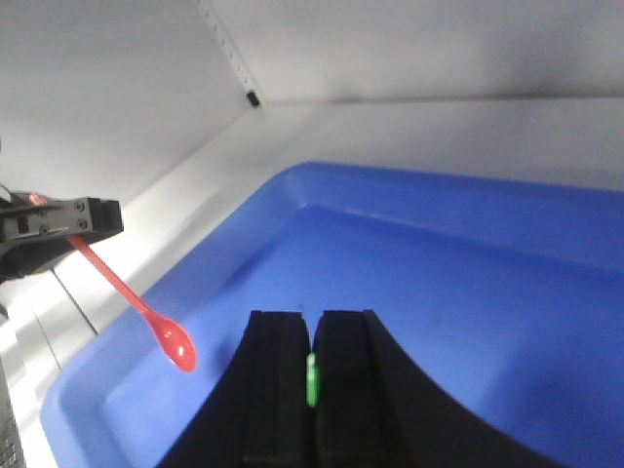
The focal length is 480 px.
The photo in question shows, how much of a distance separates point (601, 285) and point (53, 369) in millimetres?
369

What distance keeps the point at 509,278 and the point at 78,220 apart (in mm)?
231

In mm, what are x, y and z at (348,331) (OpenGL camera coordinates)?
(8, -25, -108)

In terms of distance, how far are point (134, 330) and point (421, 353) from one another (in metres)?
0.20

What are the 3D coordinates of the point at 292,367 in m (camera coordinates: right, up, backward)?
(-0.004, -0.028, -0.092)

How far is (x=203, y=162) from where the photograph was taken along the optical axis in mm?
594

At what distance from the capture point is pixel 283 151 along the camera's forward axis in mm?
515

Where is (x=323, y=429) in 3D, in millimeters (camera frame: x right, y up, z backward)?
(2, -34, -80)

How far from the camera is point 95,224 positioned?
270mm

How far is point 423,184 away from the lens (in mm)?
301

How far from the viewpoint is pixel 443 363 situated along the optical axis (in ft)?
0.75

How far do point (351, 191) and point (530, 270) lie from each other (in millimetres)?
141

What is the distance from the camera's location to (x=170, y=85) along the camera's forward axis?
0.62m

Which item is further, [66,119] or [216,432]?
[66,119]

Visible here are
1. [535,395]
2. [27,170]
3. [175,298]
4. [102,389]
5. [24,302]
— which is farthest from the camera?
[27,170]

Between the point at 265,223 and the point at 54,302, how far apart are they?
0.780ft

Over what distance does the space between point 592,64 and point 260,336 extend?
33.6 cm

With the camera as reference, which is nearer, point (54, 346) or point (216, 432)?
point (216, 432)

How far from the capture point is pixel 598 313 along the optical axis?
0.21 meters

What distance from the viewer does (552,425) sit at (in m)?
0.19

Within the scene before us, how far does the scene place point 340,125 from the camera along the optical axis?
0.51 m

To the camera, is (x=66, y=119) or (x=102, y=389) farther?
(x=66, y=119)

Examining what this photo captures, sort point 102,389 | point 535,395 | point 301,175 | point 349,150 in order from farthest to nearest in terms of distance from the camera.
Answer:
point 349,150 > point 301,175 > point 102,389 > point 535,395
